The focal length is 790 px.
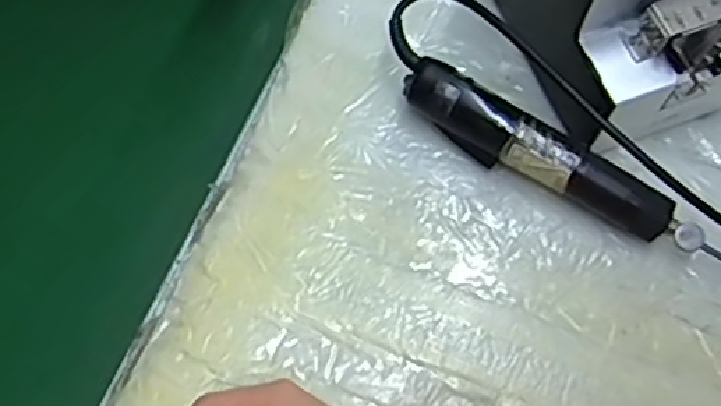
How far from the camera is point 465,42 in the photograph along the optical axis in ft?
1.96

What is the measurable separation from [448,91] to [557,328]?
174 millimetres

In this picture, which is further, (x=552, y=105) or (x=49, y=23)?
(x=49, y=23)

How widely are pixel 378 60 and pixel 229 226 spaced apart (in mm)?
169

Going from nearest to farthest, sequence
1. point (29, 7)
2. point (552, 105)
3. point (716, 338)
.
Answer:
point (716, 338)
point (552, 105)
point (29, 7)

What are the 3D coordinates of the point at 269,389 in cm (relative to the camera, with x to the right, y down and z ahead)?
(-4.9, 10.1, 42.6)

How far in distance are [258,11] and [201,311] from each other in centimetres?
26.8

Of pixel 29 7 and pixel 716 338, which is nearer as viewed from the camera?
pixel 716 338

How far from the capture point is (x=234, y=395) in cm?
42.6

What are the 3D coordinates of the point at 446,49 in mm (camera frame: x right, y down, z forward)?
(66, -117, 598)

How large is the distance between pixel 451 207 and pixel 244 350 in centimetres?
16.9

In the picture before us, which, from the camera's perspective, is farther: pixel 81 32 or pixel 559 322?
pixel 81 32

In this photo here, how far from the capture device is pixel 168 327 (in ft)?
1.66

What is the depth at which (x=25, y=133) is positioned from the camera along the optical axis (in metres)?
0.74

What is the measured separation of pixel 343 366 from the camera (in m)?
0.50

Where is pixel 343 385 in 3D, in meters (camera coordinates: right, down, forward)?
(-0.010, 0.115, 0.496)

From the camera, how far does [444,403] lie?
0.49 meters

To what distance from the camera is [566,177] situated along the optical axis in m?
0.53

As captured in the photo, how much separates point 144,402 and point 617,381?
296 millimetres

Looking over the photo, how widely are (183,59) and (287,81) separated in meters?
0.17

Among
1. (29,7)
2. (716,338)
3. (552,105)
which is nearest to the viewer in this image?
(716,338)

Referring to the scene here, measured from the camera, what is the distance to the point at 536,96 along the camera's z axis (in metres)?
0.59

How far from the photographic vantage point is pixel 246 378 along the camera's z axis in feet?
1.62
